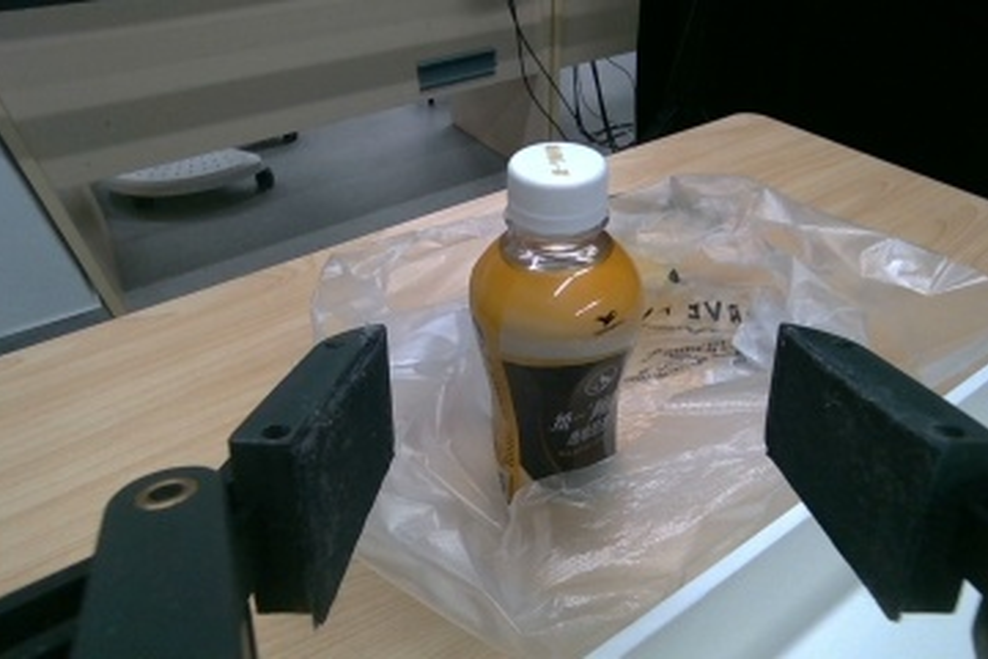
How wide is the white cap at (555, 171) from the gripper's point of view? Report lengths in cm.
The physical width of the white cap at (555, 171) comes out to 2.7 cm.
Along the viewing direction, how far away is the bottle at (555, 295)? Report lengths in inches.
The range from the camera to the bottle at (555, 295) is 7.1 in.
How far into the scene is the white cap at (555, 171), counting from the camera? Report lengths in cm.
In this image, the depth of the white cap at (555, 171) is roughly 16.9 cm.
